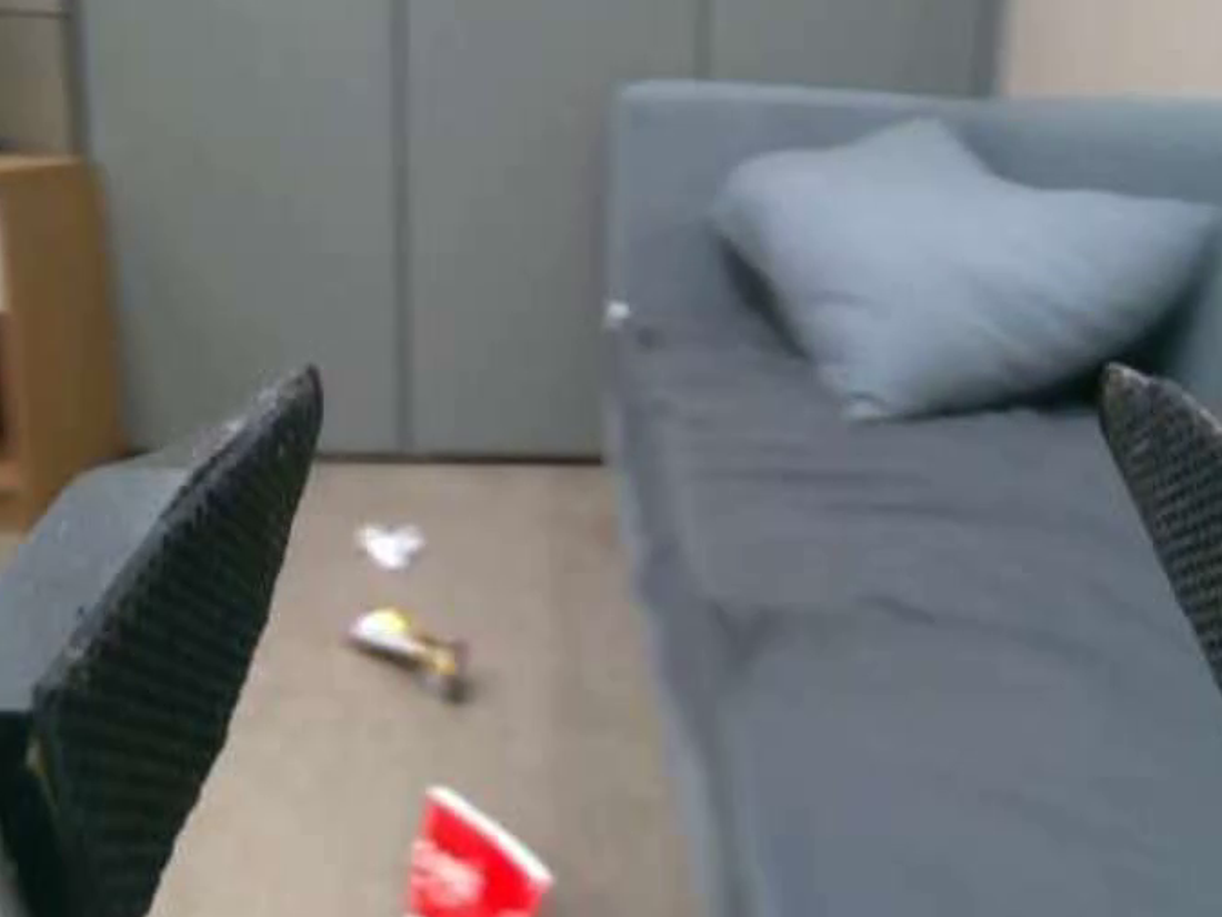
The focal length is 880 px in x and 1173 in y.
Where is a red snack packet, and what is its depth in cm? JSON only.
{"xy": [475, 890], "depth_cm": 69.0}
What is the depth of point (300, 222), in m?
1.645
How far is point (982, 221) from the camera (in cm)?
101.0
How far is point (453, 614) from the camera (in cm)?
123.5
